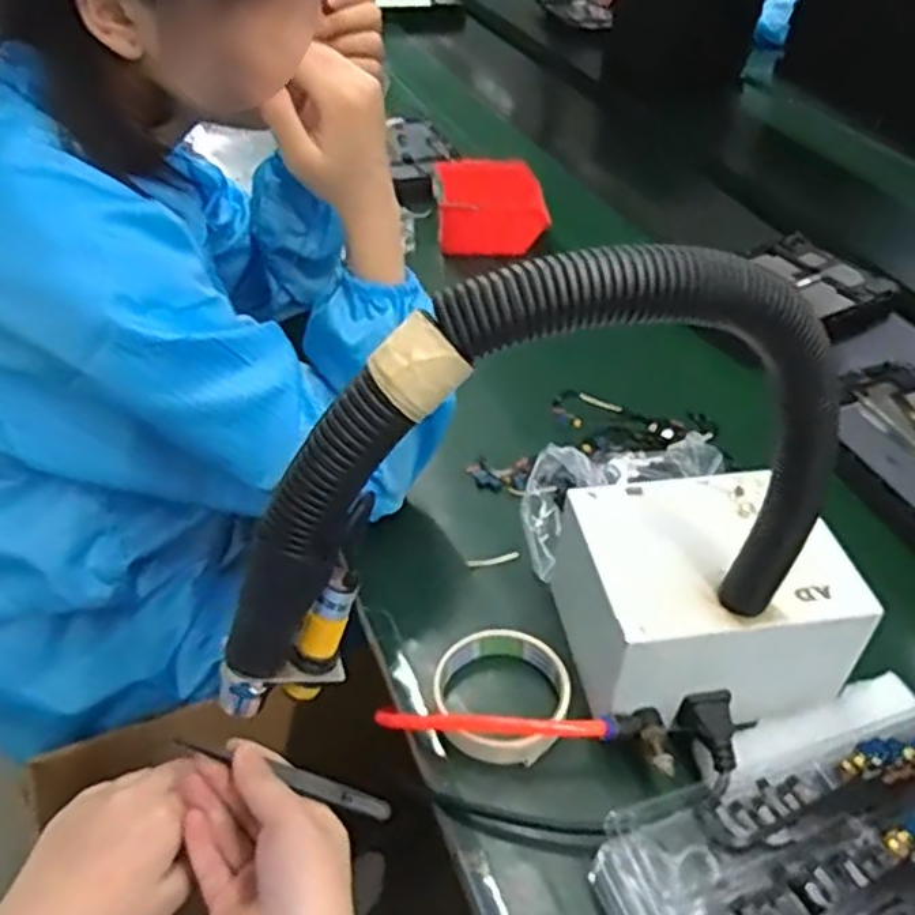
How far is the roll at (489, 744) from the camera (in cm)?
54.7
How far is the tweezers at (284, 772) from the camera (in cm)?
42.5
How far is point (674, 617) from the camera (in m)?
0.497
